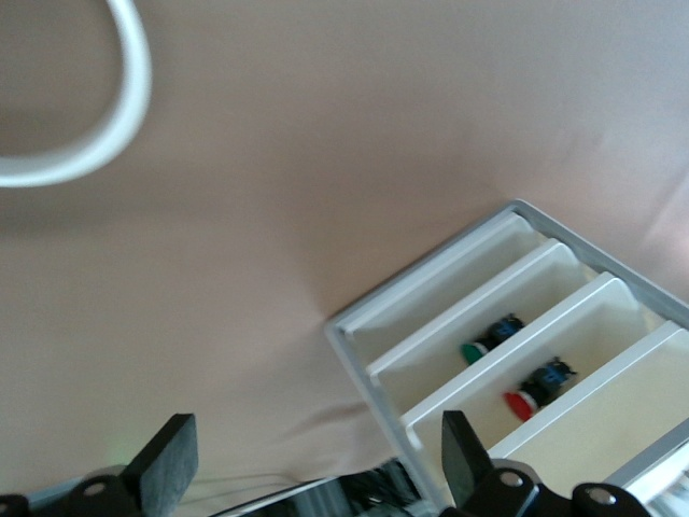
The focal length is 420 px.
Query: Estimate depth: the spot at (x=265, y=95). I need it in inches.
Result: 12.2 inches
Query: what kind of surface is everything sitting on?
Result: a plain, smooth brownish-beige surface
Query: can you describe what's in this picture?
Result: a black two-fingered gripper is open over a beige surface with a pale divided tray holding two small dark objects, one with a green end and one with a red end, and part of a white ring shows in the top left corner.
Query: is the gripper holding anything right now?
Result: no, nothing between its fingers
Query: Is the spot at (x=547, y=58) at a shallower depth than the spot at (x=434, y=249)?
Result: yes
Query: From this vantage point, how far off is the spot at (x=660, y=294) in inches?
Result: 15.2 inches
